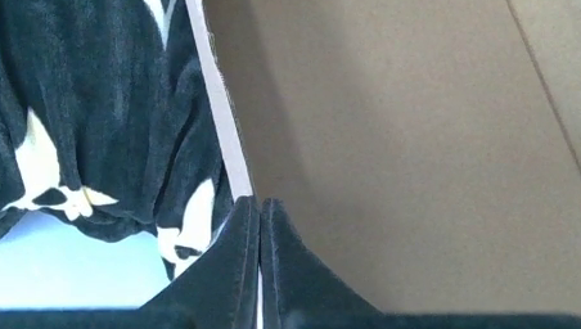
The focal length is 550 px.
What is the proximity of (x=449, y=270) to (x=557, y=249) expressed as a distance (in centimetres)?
4.4

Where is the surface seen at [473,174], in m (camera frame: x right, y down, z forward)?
(0.067, 0.003, 0.206)

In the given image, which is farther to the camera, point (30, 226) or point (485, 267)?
point (30, 226)

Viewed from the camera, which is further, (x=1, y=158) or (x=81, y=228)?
(x=81, y=228)

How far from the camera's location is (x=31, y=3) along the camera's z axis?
0.40 meters

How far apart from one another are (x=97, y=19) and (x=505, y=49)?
305 millimetres

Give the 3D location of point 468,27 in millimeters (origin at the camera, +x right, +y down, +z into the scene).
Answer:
(71, -55, 220)

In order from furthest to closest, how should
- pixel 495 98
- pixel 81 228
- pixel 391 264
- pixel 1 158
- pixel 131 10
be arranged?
pixel 81 228 → pixel 1 158 → pixel 131 10 → pixel 495 98 → pixel 391 264

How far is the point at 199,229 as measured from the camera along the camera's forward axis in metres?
0.49

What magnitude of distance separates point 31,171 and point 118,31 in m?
0.14

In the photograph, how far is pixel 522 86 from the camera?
218 mm

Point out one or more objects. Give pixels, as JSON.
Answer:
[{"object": "paper box", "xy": [395, 107]}]

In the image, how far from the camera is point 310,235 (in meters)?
0.19

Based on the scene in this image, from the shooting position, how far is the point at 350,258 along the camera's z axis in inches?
7.45

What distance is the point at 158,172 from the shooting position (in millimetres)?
461

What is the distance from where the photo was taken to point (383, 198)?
197mm

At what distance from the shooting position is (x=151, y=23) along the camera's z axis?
0.42 meters

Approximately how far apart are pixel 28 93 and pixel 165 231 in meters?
0.18
